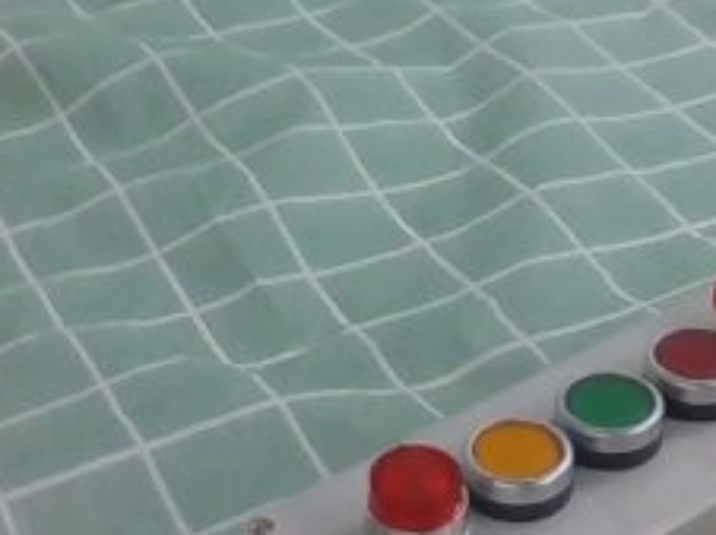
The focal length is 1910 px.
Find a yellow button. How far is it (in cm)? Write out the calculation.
Position in the image: (514, 451)
Opposite edges: (473, 451), (562, 451)
Size in the image = 562 − 473 = 89 px
Physical size ≈ 2.3 cm
Distance from the camera = focal length × physical size / size in the image = 1910 × 2.3 / 89 = 49.4 cm
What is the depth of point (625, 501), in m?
0.50
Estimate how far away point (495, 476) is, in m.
0.49
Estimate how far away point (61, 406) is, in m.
0.64
